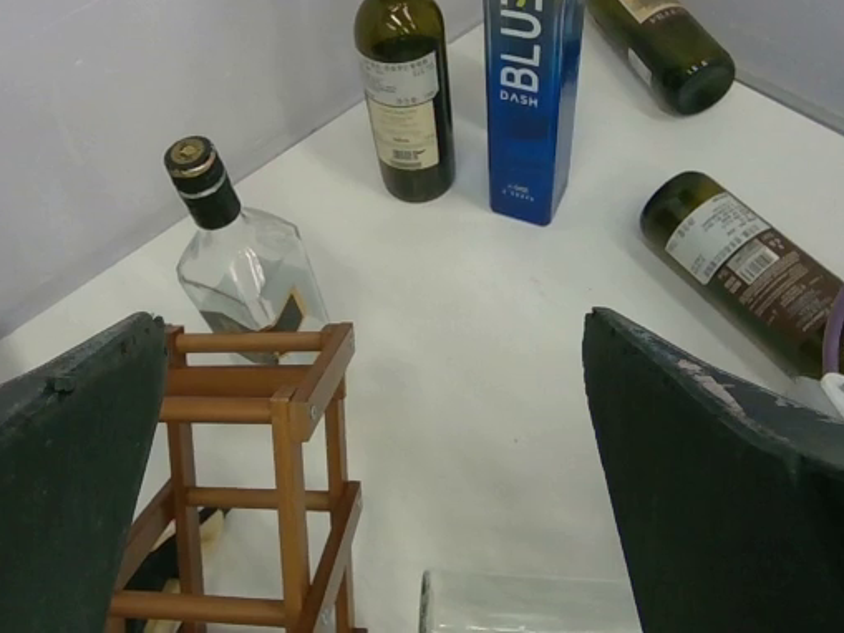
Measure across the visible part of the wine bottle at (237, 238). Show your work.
True span ~ 6.9 cm
Edges: (181, 257), (286, 222)
Span in the image = sqrt((286 - 181)**2 + (257 - 222)**2) = 111 px
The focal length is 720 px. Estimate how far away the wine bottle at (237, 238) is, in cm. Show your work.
Distance from the camera = focal length * true span / span in the image = 720 * 6.9 / 111 = 44.8 cm
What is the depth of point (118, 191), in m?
0.688
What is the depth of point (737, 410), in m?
0.091
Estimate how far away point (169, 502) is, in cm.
46.3
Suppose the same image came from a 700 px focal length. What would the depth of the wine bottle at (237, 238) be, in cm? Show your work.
Distance from the camera = focal length * true span / span in the image = 700 * 6.9 / 111 = 43.5 cm
